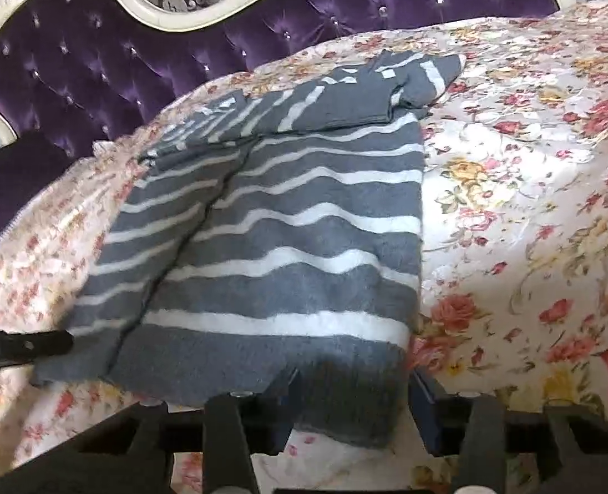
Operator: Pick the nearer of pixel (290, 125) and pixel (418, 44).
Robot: pixel (290, 125)
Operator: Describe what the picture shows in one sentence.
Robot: A grey and white striped knit garment lies partly folded on a floral bedspread in front of a purple tufted headboard, with black gripper parts visible at the edges.
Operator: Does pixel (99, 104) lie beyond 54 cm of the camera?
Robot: yes
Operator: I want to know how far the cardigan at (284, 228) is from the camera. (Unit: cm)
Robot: 25.5 cm
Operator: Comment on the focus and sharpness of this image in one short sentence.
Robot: The image is somewhat soft and grainy, but the main objects are still clear.
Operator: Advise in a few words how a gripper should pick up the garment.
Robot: Pinch a fabric edge and lift gently.
